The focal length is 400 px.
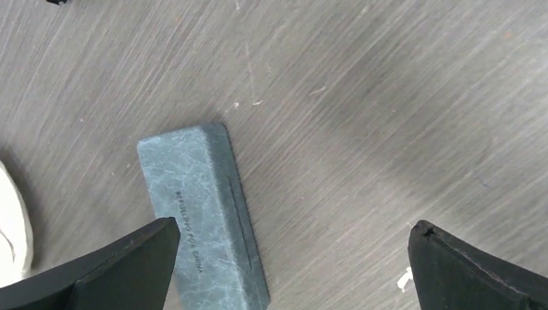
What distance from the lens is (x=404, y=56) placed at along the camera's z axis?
256mm

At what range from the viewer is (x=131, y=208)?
37.7 cm

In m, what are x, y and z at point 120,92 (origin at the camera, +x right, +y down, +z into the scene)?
(-0.131, -0.053, 0.357)

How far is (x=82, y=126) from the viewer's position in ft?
1.256

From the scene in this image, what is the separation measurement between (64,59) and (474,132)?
0.347m

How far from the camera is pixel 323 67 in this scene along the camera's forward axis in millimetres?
280

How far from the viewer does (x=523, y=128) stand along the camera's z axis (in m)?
0.234

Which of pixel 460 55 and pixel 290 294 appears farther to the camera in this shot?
pixel 290 294

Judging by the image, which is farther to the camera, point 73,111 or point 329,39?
point 73,111

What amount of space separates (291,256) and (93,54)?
0.242m

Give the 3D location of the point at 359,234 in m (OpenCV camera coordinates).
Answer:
(0.063, 0.058, 0.289)

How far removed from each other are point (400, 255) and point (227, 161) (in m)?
0.145

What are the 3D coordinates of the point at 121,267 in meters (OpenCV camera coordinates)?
(-0.039, 0.029, 0.105)

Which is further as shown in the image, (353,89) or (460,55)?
(353,89)

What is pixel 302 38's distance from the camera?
0.282 m

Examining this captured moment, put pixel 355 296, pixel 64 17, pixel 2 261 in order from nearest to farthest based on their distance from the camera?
pixel 355 296 → pixel 64 17 → pixel 2 261

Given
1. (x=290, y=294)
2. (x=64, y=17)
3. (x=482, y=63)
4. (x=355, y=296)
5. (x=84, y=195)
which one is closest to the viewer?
(x=482, y=63)

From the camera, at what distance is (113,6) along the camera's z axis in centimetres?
34.4

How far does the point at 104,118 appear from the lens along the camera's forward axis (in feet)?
1.213

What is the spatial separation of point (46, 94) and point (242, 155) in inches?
8.37

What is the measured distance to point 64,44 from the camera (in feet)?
1.223

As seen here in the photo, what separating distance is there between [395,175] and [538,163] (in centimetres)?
8.6

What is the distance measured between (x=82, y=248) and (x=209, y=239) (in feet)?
0.618
